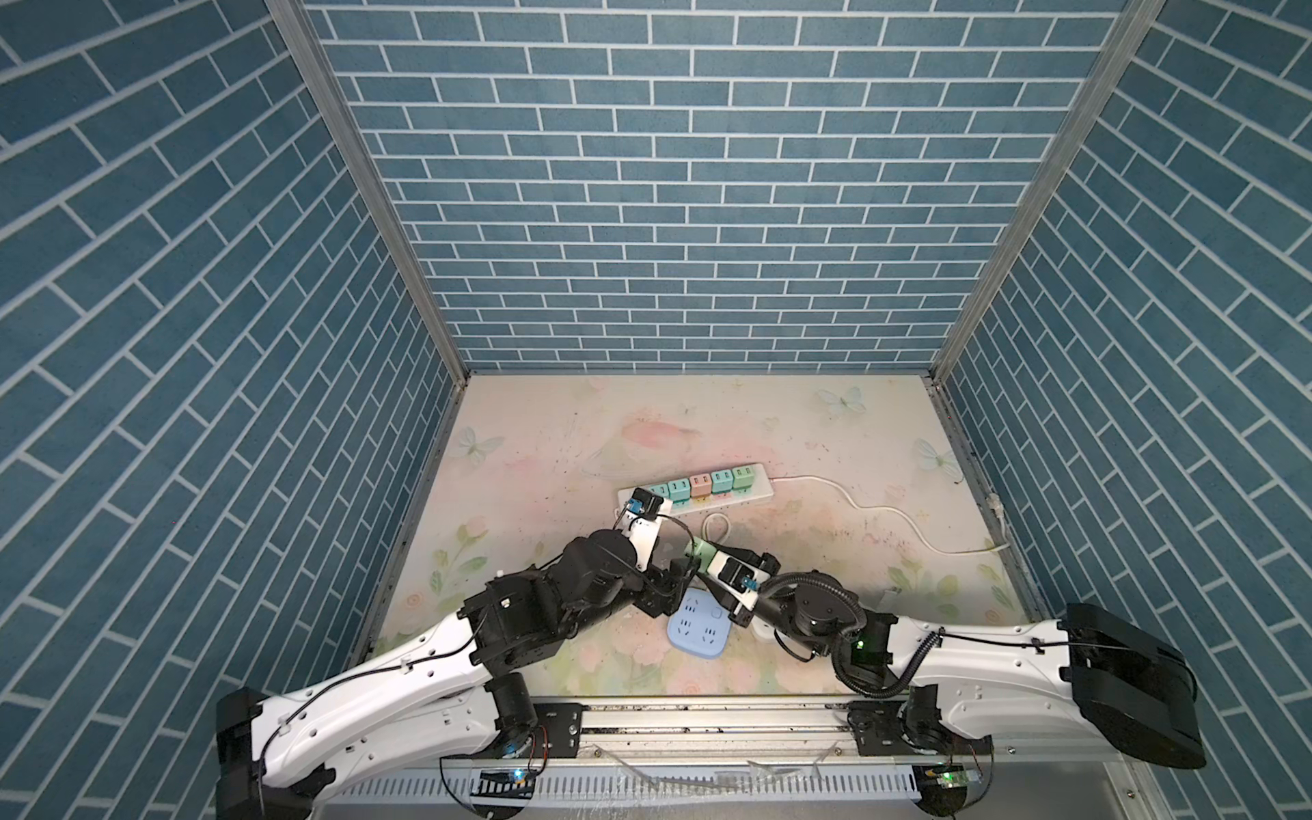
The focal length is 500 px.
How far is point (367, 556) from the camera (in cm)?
91.1
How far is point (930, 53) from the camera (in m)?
0.761
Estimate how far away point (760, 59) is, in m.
0.762
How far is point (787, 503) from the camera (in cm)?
100.7
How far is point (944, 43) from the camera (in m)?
0.754
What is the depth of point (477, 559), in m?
0.936
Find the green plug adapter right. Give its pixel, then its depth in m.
(743, 477), 0.966 m
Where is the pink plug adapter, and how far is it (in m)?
(700, 485), 0.950 m
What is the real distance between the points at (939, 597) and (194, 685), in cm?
105.6
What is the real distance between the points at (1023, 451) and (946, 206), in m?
0.493
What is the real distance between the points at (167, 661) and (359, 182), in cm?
75.3
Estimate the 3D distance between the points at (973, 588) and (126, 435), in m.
1.193
